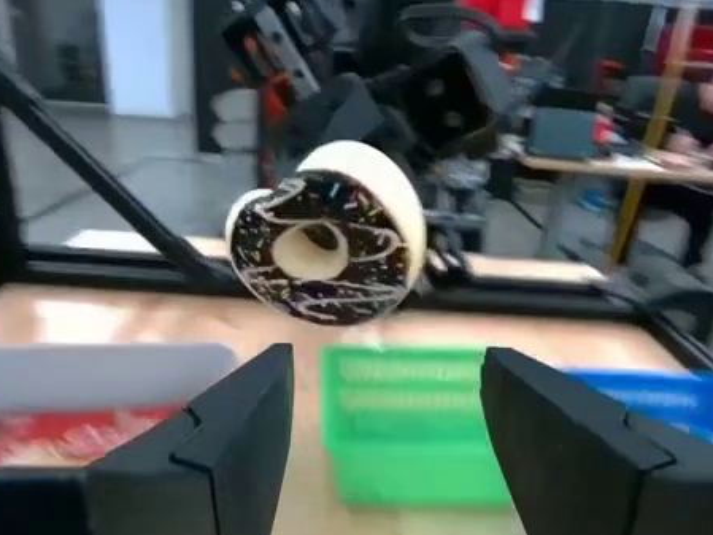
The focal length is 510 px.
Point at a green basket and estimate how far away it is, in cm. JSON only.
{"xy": [405, 407], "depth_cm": 40.0}
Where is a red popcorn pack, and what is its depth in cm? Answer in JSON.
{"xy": [50, 438], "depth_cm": 30.0}
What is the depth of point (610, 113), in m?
2.287
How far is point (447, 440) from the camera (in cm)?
38.7
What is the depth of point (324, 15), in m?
0.253
